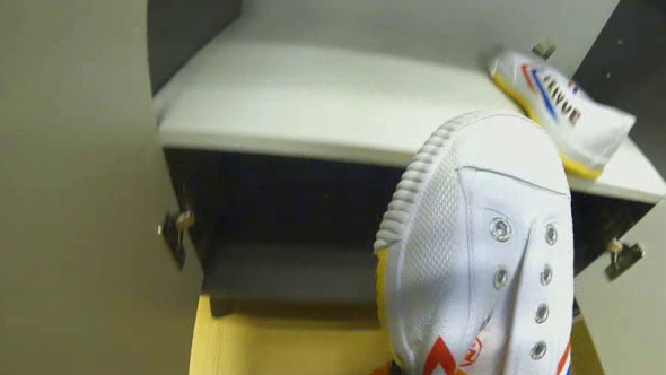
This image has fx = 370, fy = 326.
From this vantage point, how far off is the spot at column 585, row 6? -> ~340 millimetres
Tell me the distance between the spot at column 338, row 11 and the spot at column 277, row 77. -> ~190 millimetres
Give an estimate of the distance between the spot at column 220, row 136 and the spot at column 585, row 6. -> ~476 millimetres
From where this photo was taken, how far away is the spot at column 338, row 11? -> ~396 millimetres
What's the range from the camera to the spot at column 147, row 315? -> ~185 millimetres
